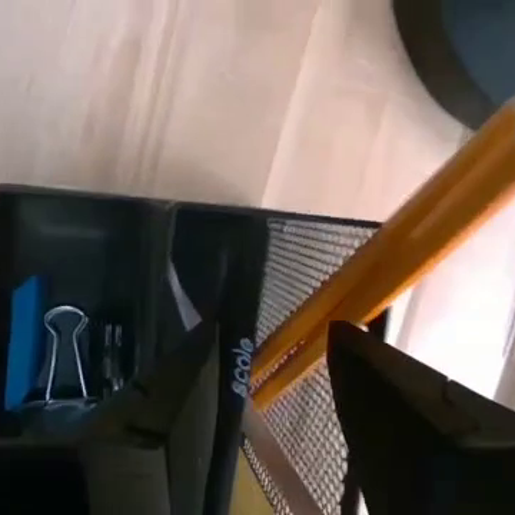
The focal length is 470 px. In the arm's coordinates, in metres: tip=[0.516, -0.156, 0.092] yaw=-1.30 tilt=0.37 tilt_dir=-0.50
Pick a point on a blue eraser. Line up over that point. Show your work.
Blue eraser: at (25, 338)
Going straight down, the gripper lands at: (203, 283)
Gap right in the image: about -0.069 m
Gap up in the image: about -0.016 m
Image right, in the arm's axes = (cos(yaw), sin(yaw)) = (cos(-1.30), sin(-1.30)) = (0.267, -0.964)
Image up, in the arm's axes = (-sin(yaw), cos(yaw)) = (0.964, 0.267)
Move = gap right * image right + gap up * image up = -0.069 * (0.267, -0.964) + (-0.016) * (0.964, 0.267) = (-0.034, 0.062) m
New position = tip + move = (0.516, -0.156) + (-0.034, 0.062) = (0.482, -0.094) m
Length of the move = sqrt((-0.034)^2 + 0.062^2) = 0.071 m
Lined up already (within 0.02 m)? 0.071 >= 0.02, so no
